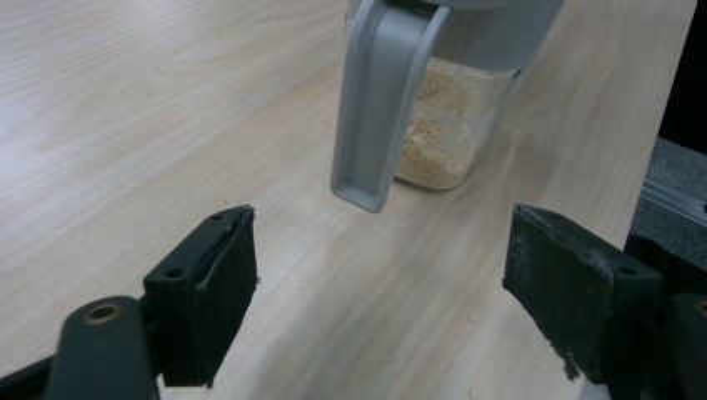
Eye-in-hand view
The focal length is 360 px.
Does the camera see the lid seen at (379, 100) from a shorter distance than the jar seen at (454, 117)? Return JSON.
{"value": true}
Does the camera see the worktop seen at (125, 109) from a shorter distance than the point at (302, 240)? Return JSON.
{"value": false}
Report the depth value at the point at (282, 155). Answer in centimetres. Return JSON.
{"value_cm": 18.0}
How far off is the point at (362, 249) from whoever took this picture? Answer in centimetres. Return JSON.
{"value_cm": 15.1}
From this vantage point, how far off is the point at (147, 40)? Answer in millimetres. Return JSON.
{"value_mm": 229}
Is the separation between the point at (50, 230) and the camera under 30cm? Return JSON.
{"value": true}
